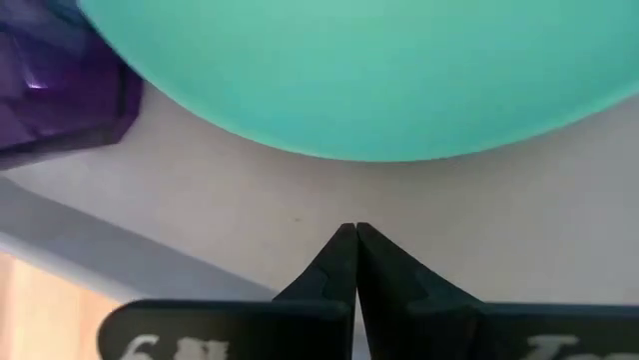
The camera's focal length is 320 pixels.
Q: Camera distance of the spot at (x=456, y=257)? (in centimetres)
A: 12.5 centimetres
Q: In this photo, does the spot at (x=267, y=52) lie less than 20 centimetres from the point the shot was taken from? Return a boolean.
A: True
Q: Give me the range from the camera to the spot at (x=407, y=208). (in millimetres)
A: 126 millimetres
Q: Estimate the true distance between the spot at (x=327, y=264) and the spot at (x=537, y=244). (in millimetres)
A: 89 millimetres
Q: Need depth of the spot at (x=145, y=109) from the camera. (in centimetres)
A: 14.5 centimetres
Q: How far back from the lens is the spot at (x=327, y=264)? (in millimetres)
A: 74 millimetres
